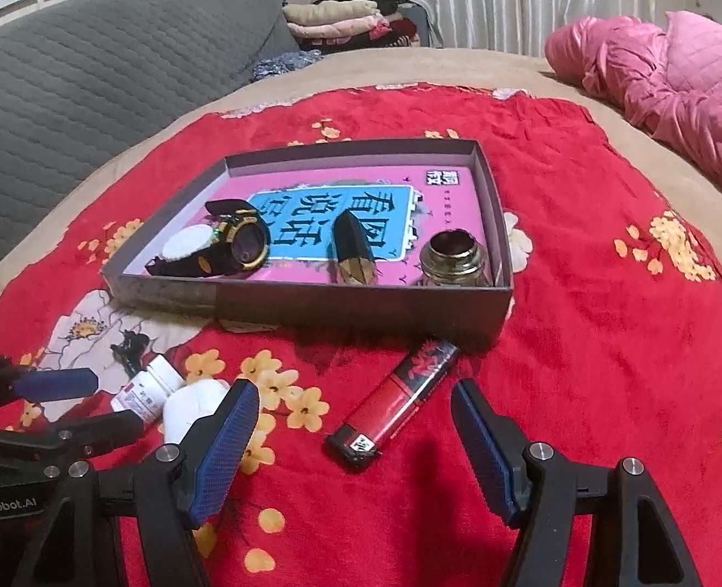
From where the picture was taken, the spot at [301, 224] is about 28 centimetres away.
The depth of the spot at [415, 58] is 103 centimetres.
The actual distance between the spot at [261, 509] and the spot at [126, 187] is close to 53 centimetres.
The estimated distance from the spot at [209, 527] to the spot at [276, 308] is 13 centimetres.
